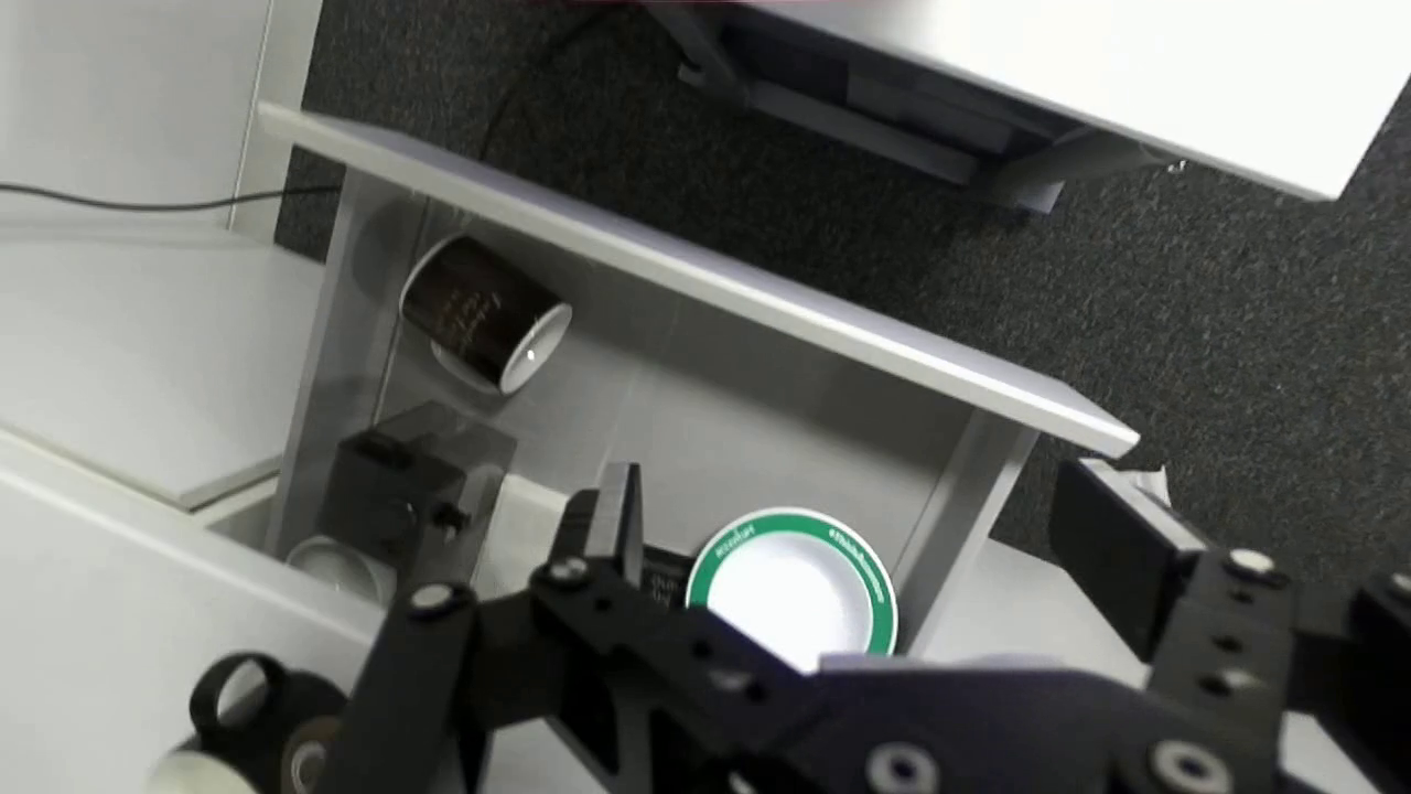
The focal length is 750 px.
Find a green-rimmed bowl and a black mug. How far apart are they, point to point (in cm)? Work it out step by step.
Green-rimmed bowl: pixel (793, 586), depth ≈ 63.8 cm
Black mug: pixel (286, 705), depth ≈ 47.8 cm
Offset across the image ≈ 34.4 cm
Depth offset = 63.8 - 47.8 = 16.0 cm
Distance = √(offset across the image² + depth offset²) = √(34.4² + 16.0²) = 37.9 cm
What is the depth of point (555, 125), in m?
1.31
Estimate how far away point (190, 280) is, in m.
1.03
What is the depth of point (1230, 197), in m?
1.15
